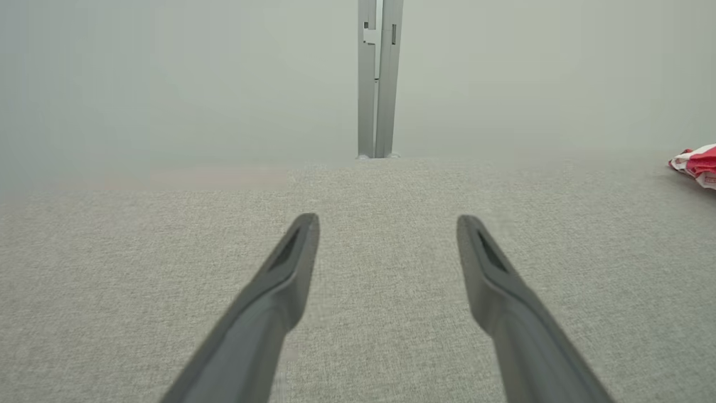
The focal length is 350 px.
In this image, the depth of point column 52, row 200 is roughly 36.7 cm.
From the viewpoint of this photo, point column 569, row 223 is 31.5 cm away.
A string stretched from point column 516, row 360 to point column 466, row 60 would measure 73.4 cm.
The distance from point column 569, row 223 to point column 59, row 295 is 42.0 cm.
